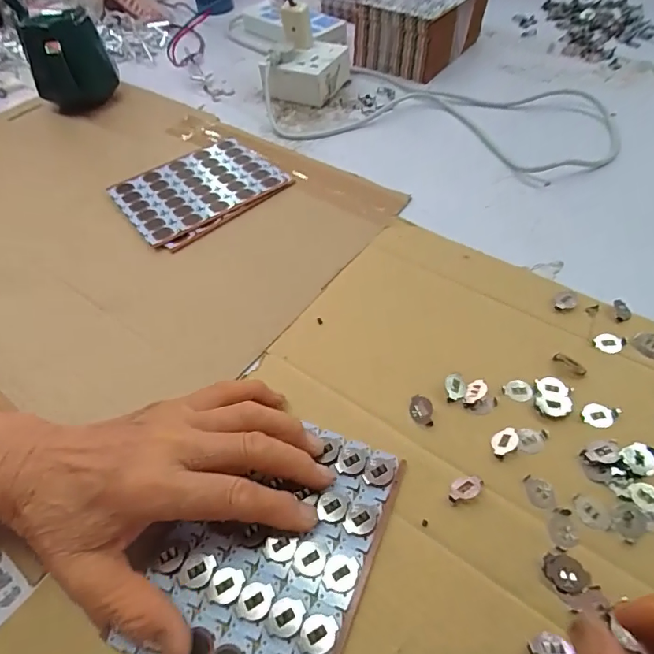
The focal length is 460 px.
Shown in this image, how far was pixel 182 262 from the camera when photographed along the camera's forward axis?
409 mm

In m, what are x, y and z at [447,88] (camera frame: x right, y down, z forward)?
(0.157, -0.309, 0.594)

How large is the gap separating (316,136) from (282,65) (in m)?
0.114

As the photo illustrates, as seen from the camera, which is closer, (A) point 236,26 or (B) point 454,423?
(B) point 454,423

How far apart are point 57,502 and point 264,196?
329 millimetres

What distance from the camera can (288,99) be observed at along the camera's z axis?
59.3 centimetres

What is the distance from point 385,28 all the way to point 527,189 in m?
0.317

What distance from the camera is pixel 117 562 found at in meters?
0.226

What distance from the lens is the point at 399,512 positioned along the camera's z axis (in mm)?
267

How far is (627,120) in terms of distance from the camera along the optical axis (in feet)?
1.718

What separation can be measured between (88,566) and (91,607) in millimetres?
18

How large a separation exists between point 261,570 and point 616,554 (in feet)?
0.637

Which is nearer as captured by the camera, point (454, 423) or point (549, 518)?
point (549, 518)

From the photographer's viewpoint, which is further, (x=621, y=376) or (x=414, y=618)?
(x=621, y=376)

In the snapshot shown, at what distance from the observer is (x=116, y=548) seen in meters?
0.228

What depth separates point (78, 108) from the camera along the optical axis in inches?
24.04

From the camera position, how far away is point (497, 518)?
0.264m

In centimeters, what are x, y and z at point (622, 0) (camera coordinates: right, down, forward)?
(46.6, -51.6, 72.3)

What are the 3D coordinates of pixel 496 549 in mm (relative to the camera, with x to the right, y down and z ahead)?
(94, 124, 254)

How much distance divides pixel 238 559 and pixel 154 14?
820 mm

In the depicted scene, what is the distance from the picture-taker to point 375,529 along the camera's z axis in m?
0.260

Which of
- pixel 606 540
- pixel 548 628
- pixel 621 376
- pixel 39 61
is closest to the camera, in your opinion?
pixel 548 628

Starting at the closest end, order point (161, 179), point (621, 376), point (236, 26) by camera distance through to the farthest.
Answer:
1. point (621, 376)
2. point (161, 179)
3. point (236, 26)
